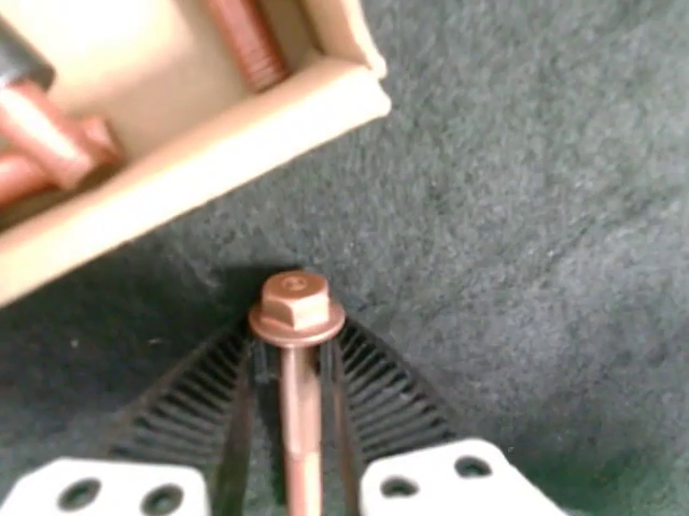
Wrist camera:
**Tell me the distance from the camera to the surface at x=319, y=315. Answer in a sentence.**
Its depth is about 10.3 cm.

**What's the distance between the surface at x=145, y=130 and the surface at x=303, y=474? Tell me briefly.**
9.2 cm or so.

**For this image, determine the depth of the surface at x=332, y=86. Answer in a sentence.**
It's about 7.2 cm away.

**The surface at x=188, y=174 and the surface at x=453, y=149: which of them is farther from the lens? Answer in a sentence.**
The surface at x=453, y=149 is more distant.

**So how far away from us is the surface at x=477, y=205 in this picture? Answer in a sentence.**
The depth is 12.2 cm.

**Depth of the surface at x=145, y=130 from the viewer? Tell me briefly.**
9.9 cm.

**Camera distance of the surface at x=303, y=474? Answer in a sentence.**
I'd estimate 12.8 cm.

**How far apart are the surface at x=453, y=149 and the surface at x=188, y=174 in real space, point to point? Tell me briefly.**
About 6.6 cm.

